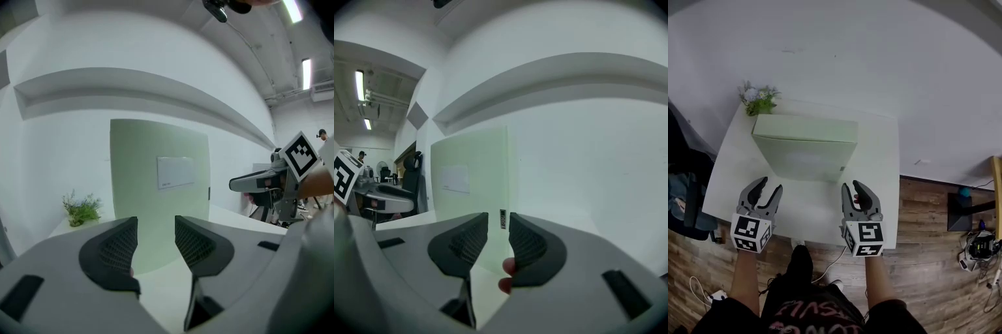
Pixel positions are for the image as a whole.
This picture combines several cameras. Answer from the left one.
[request] Need depth of the box near column 175, row 171 from the camera. Measure in metres. Leave out the unit.
[reply] 0.195
[request] Figure out whether the point at column 86, row 225 or the point at column 148, row 84 is nearer the camera.
[reply] point at column 86, row 225
[request] What distance separates the point at column 190, row 181 from the camera, in metres? Leave out the unit.
[reply] 0.218
[request] dist the point at column 86, row 225 to the box near column 175, row 171, in metres? Leave out the unit.
[reply] 0.453
[request] If you measured from the camera, would the point at column 124, row 242 or the point at column 190, row 177 be closer?
[reply] point at column 124, row 242
[request] Please compute the straight-line distance between the point at column 190, row 177 and the point at column 148, row 84. Measure in metres. Leave out the unit.
[reply] 0.588
